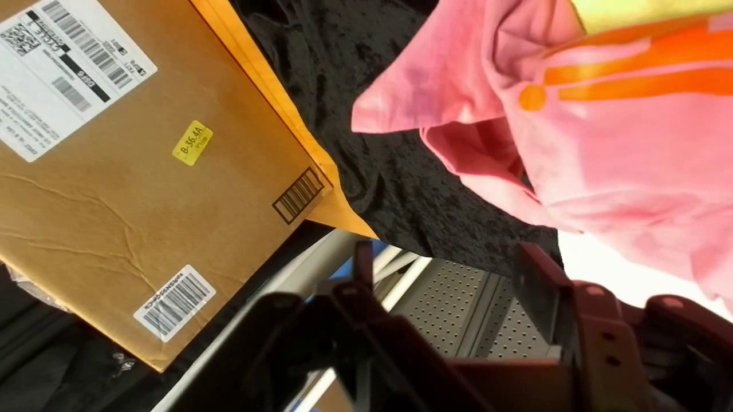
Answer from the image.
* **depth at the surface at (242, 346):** 97 millimeters
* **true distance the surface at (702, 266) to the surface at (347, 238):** 1302 millimeters
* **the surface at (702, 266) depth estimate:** 200 millimeters
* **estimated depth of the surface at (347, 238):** 1479 millimeters
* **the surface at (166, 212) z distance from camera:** 466 millimeters
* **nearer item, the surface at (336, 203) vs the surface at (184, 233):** The surface at (184, 233)
